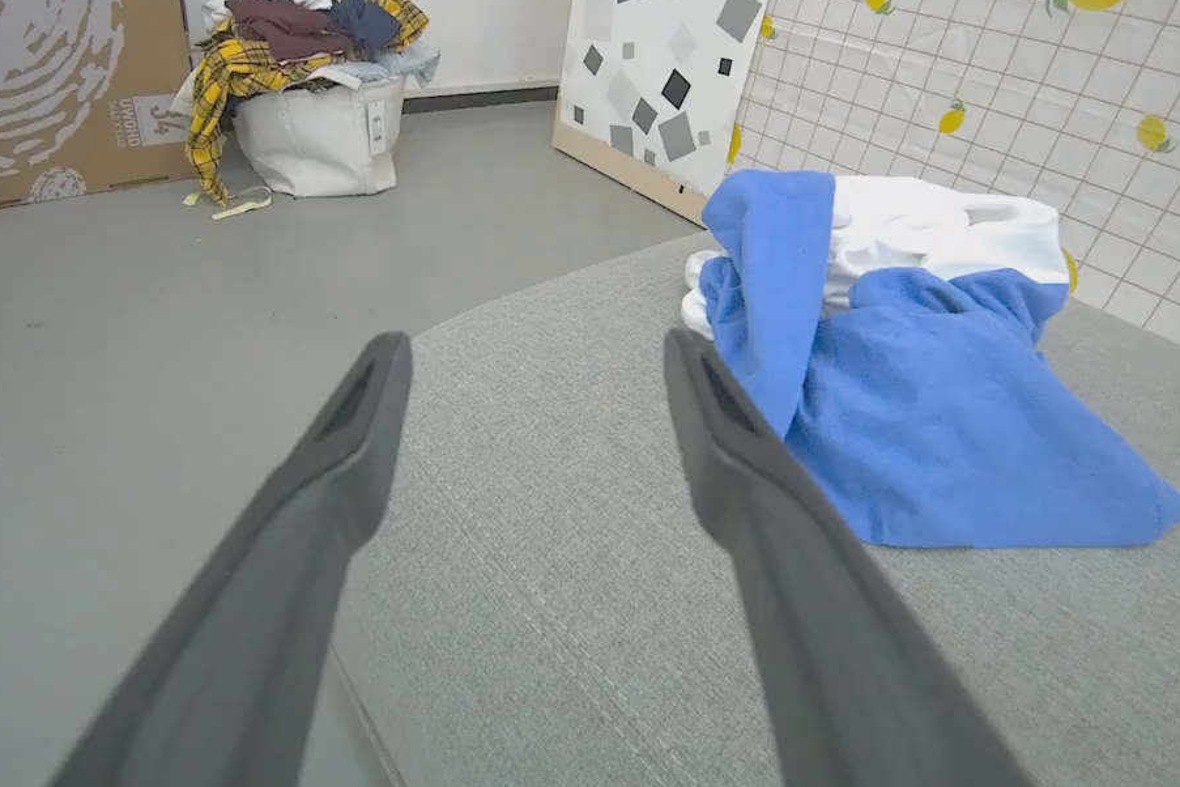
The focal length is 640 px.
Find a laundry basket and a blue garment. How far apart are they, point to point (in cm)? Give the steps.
Laundry basket: pixel (314, 135), depth ≈ 129.3 cm
Blue garment: pixel (959, 455), depth ≈ 26.8 cm
Gap in the image plane ≈ 72.0 cm
Depth gap = 129.3 − 26.8 = 102.5 cm
Distance = √(gap in the image plane² + depth gap²) = √(72.0² + 102.5²) = 125.3 cm
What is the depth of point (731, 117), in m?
1.260
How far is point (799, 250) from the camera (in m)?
0.333
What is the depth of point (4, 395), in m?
0.839
